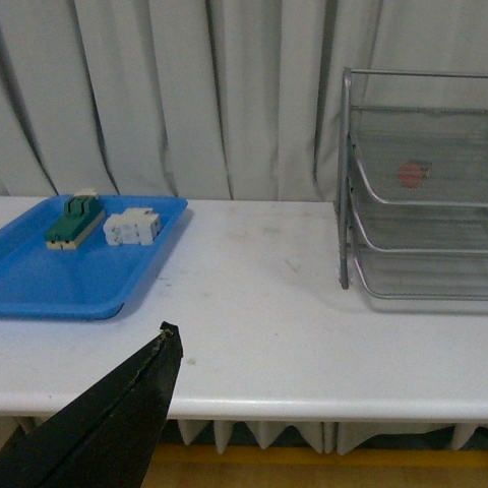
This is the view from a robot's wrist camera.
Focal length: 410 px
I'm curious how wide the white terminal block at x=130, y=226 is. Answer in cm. 8 cm.
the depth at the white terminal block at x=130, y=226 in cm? 62 cm.
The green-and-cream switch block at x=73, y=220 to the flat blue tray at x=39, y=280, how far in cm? 12 cm.
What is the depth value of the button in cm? 67 cm.
